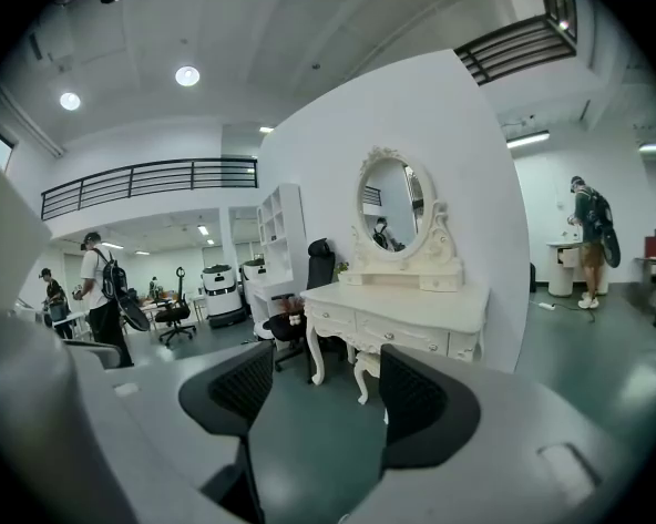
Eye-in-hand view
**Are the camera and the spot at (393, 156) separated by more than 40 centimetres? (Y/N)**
Y

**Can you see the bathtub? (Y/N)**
N

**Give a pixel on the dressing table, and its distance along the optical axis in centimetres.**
(401, 318), 49.8 centimetres

